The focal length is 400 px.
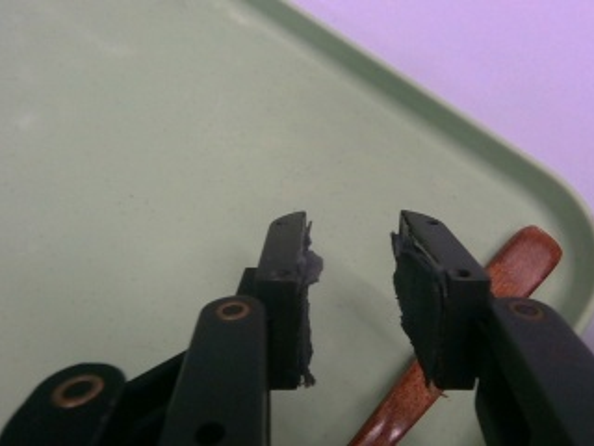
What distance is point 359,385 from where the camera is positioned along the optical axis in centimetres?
12.2

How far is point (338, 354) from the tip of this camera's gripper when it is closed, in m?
0.038

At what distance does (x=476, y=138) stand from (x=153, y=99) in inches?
5.11

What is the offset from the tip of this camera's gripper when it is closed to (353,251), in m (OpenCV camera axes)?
(0.005, 0.004, 0.028)

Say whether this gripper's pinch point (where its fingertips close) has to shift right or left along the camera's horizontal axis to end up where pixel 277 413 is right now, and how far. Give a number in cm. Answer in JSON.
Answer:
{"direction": "left", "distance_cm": 2.1}

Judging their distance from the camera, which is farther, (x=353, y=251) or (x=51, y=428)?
(x=353, y=251)

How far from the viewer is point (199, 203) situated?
15.0 cm

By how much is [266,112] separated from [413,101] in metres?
0.059

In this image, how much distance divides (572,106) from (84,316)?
204 millimetres

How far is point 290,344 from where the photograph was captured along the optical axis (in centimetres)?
7.5

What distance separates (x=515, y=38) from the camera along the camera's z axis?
0.589ft

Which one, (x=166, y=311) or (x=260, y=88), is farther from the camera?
(x=260, y=88)

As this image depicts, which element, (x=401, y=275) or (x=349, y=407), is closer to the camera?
(x=401, y=275)

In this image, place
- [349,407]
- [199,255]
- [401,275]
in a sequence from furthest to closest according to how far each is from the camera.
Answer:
[199,255], [349,407], [401,275]

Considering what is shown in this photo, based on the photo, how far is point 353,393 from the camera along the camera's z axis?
0.399 feet

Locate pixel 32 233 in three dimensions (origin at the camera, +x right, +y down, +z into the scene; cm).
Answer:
(-9.4, 0.4, 14.8)

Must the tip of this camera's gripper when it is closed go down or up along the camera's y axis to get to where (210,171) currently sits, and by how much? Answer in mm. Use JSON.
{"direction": "up", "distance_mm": 26}

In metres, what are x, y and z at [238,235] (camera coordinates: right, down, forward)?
(-0.020, 0.004, 0.144)

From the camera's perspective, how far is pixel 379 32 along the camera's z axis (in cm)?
18.3

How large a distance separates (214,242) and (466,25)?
152mm

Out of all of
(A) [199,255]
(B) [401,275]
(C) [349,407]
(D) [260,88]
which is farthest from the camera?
(D) [260,88]

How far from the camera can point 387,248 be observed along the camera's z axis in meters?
0.139

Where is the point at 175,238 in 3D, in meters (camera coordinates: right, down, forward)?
(-0.043, 0.006, 0.144)

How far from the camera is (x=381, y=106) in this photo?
16.3cm

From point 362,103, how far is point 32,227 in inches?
5.22

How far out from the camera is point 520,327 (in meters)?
0.064

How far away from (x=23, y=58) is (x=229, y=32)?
3.54 inches
